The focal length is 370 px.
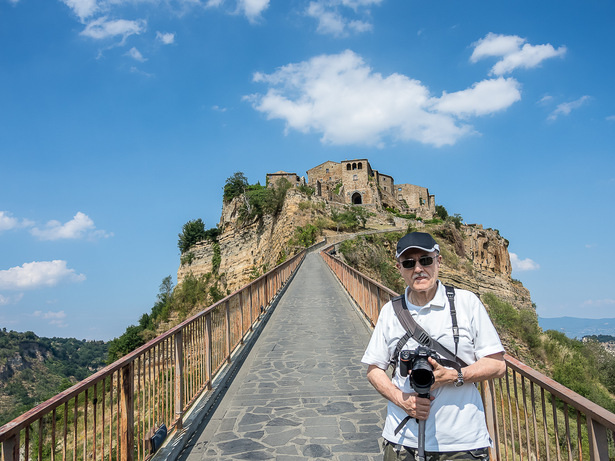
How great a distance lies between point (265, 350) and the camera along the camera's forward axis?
8312mm

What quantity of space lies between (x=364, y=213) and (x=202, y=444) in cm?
5162

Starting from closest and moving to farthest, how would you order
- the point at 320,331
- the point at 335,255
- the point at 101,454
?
1. the point at 101,454
2. the point at 320,331
3. the point at 335,255

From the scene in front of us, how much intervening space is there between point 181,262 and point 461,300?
6584cm

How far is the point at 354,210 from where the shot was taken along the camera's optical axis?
53438mm

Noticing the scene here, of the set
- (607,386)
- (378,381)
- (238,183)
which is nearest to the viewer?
(378,381)

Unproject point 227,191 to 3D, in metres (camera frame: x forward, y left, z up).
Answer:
(62.56, 13.52, 6.50)

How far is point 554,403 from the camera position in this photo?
8.10 feet

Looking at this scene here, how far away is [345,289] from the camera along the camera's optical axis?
16469mm

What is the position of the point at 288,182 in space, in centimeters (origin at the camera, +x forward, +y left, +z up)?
(5450, 280, 705)

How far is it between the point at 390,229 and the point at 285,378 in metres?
44.7

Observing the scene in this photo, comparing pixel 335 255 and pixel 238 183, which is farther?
pixel 238 183

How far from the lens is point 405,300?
8.13 feet

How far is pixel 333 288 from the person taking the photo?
17656 millimetres

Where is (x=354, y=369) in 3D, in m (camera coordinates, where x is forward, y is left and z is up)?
(6.86, -0.86, -2.57)

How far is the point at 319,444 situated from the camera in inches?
167

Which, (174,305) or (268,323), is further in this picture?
(174,305)

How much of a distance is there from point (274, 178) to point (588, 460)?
67.0 m

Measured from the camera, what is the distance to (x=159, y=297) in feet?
219

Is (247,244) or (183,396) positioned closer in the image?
(183,396)

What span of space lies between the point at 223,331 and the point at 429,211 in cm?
7485

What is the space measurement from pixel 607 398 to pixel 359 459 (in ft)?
60.3

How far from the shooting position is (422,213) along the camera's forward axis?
73688 millimetres
